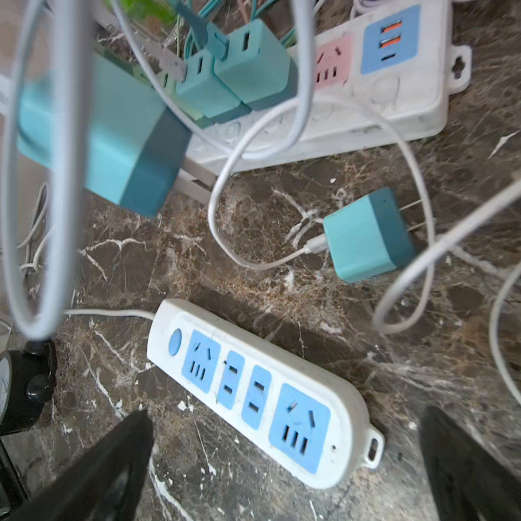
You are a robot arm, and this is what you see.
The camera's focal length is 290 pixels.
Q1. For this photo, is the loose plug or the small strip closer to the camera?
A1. loose plug

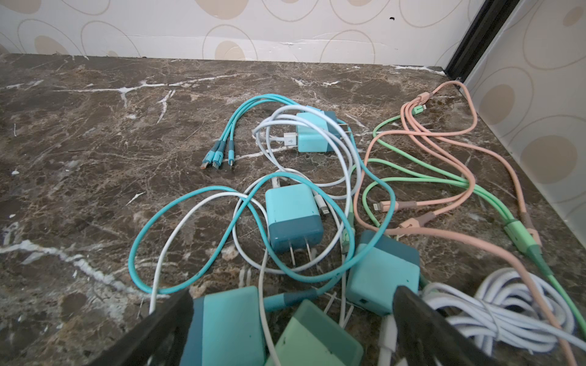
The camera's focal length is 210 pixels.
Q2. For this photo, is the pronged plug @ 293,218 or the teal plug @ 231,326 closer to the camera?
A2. teal plug

